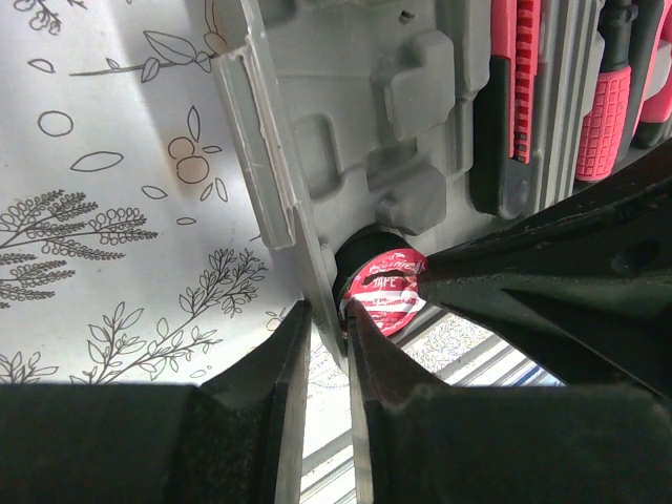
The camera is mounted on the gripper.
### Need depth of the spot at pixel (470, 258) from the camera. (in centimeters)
Maybe 13.7 centimeters.

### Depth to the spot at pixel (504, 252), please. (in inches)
Somewhere near 4.9 inches.

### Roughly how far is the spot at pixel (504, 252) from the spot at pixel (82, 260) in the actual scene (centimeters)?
Roughly 11.8 centimeters.

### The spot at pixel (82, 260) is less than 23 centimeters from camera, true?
yes

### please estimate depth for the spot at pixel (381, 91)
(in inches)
It's roughly 5.0 inches from the lens.

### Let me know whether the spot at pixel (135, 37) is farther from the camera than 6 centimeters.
yes

